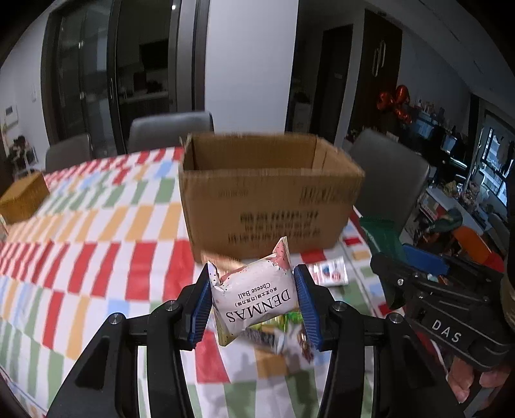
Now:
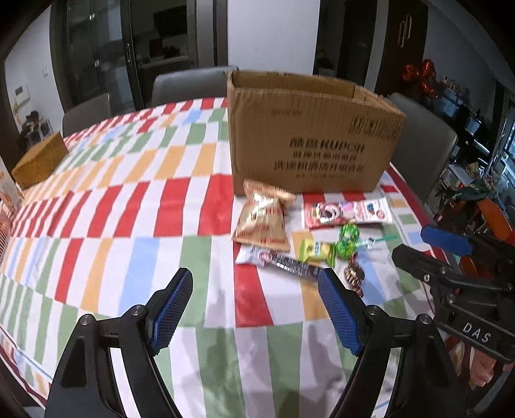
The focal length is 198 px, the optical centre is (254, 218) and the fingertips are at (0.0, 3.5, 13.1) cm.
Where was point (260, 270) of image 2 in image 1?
[217, 336]
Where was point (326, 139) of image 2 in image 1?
[277, 211]
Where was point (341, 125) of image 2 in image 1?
[290, 197]
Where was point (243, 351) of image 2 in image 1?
[205, 403]
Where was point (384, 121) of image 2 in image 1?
[339, 185]
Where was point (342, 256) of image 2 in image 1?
[295, 320]
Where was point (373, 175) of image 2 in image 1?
[332, 233]
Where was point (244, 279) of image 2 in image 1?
[203, 343]
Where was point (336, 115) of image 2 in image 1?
[285, 189]
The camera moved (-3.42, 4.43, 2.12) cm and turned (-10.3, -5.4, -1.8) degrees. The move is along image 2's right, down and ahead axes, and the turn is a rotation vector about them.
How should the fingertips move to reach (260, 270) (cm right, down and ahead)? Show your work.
In image 1: (217, 336)
Lens distortion: too large to triangulate
Estimated depth ≈ 21.0 cm
Right of the camera = (x - centre x) * depth / focal length = (260 - 254) * 21.0 / 198 = 0.6 cm
Down from the camera = (y - centre y) * depth / focal length = (270 - 218) * 21.0 / 198 = 5.5 cm
Offset = (right, down, depth) - fingertips = (0.6, 5.5, 21.0) - (0.0, 3.5, 13.1) = (0.6, 2.0, 7.9) cm
Between the fingers? no
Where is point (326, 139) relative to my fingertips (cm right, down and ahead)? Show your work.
In image 1: (277, 211)
Lens distortion: too large to triangulate
Estimated depth ≈ 20.9 cm
Right of the camera ≈ 8.5 cm
Down from the camera ≈ -9.3 cm
Offset = (right, down, depth) - fingertips = (8.5, -9.3, 20.9) - (0.0, 3.5, 13.1) = (8.5, -12.8, 7.8) cm
Between the fingers? no
